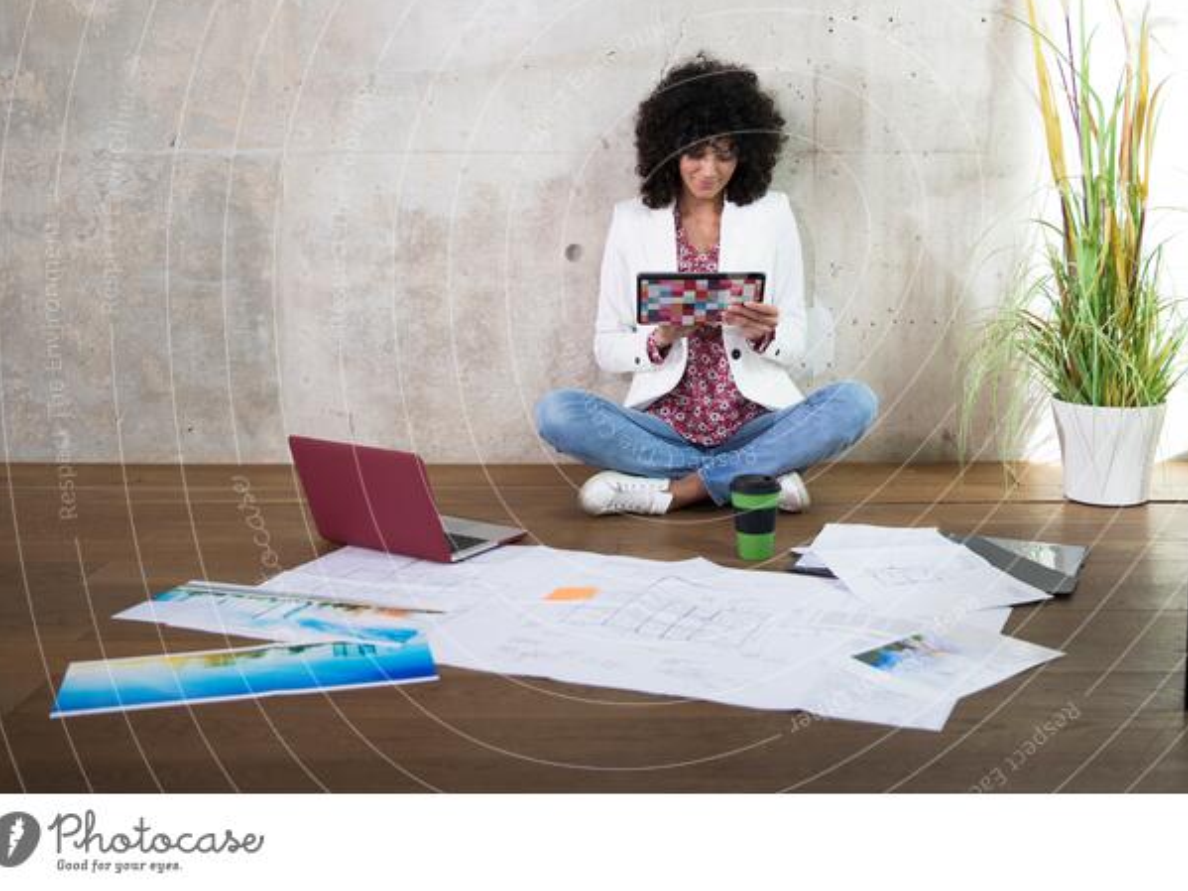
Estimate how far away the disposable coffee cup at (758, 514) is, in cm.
257.0
